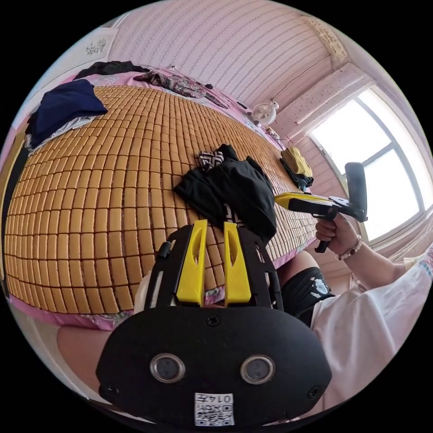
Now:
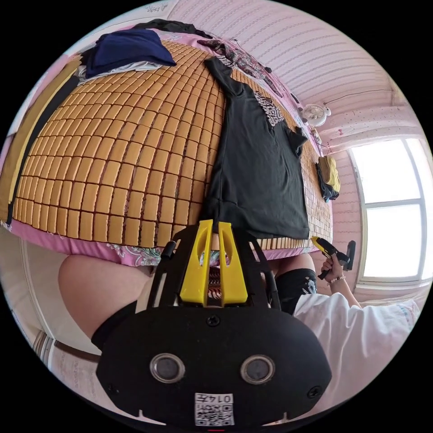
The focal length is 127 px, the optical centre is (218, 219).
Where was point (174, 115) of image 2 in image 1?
[110, 166]
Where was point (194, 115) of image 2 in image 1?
[129, 159]
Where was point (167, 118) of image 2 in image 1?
[102, 173]
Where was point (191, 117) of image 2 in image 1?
[127, 162]
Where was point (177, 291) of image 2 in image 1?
on the gripper
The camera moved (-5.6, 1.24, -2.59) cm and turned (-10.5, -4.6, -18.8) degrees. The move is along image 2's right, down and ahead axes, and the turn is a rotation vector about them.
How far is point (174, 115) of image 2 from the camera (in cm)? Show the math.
In image 1: (110, 166)
Lens distortion: too large to triangulate
Depth by eye ≈ 18.0 cm
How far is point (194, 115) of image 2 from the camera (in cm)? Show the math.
In image 1: (129, 159)
Lens distortion: too large to triangulate
Depth by eye ≈ 20.4 cm
